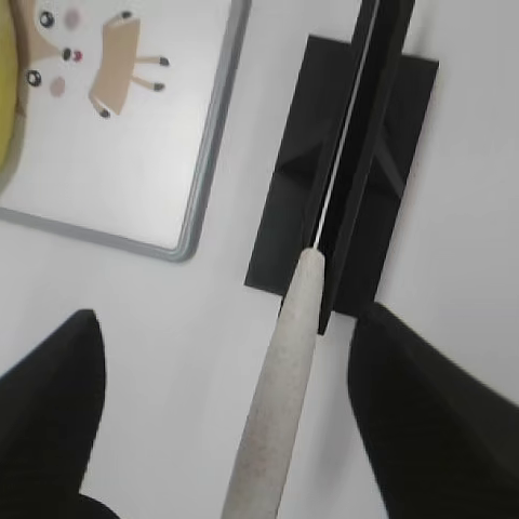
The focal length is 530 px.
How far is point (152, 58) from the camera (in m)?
0.34
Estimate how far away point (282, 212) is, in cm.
32.9
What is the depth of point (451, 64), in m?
0.31
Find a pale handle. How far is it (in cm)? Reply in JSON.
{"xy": [264, 456], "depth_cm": 18.1}
